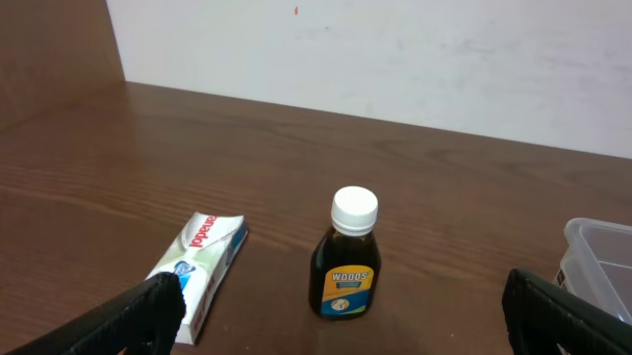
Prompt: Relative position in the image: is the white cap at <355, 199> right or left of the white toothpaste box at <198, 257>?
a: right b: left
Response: a

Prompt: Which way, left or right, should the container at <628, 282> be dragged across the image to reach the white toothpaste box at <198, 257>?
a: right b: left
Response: b

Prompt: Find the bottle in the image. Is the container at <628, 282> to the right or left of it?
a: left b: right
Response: b

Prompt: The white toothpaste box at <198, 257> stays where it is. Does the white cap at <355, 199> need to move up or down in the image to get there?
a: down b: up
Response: a

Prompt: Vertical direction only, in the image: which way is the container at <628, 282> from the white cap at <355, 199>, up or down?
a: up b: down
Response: b

